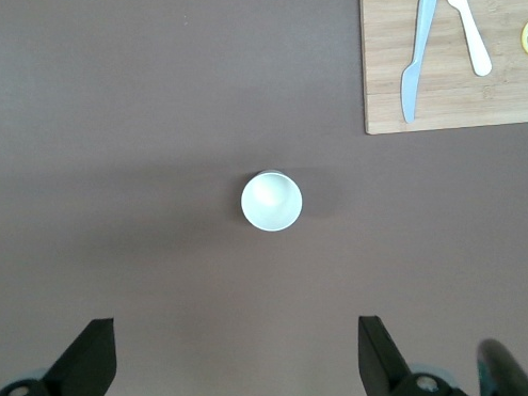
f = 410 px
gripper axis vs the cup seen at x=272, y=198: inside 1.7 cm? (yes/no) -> no
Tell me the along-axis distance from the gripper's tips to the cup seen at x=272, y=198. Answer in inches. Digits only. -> 17.1
